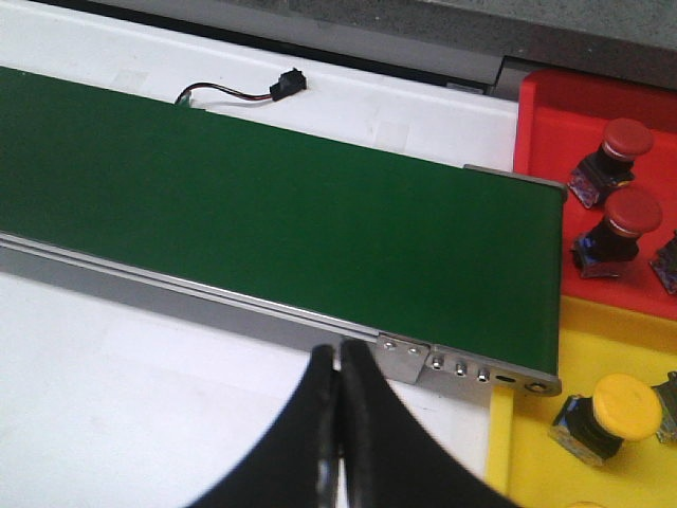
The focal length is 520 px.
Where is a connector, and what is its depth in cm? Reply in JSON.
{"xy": [290, 84], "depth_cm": 53.9}
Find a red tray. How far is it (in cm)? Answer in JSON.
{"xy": [567, 108], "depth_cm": 53.1}
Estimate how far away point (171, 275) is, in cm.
34.3
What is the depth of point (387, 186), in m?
0.39
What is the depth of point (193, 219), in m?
0.37
